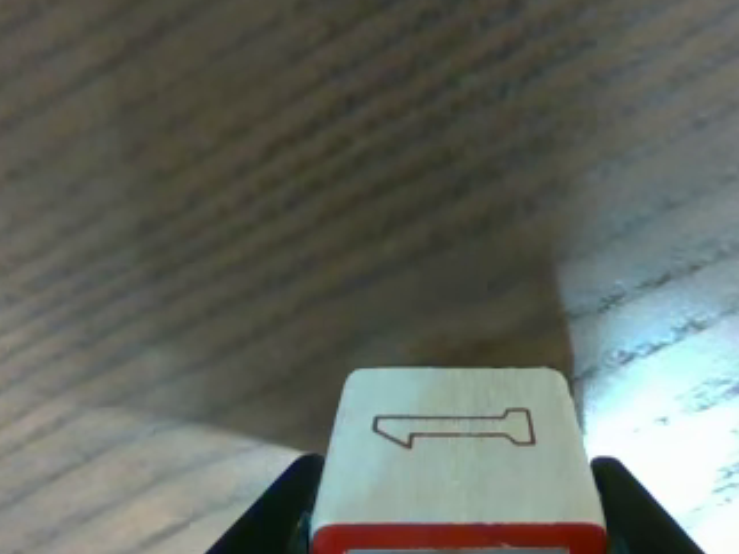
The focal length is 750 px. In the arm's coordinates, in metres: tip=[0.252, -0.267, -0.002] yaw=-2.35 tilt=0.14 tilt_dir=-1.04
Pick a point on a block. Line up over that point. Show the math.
Block: at (458, 452)
Going straight down, the gripper lands at: (444, 497)
Error right in the picture ≈ 0.001 m
Error up in the picture ≈ 0.013 m
Picture right, in the arm's axes = (cos(yaw), sin(yaw)) = (cos(-2.35), sin(-2.35)) = (-0.703, -0.711)
Picture up, in the arm's axes = (-sin(yaw), cos(yaw)) = (0.711, -0.703)
Move = error right × picture right + error up × picture up = 0.001 × (-0.703, -0.711) + 0.013 × (0.711, -0.703) = (0.009, -0.010) m
Target = tip + move = (0.252, -0.267) + (0.009, -0.010) = (0.261, -0.277) m
Length of the move = √(0.009² + (-0.010)²) = 0.013 m
Lined up already (within 0.02 m)? 0.013 < 0.02, so yes
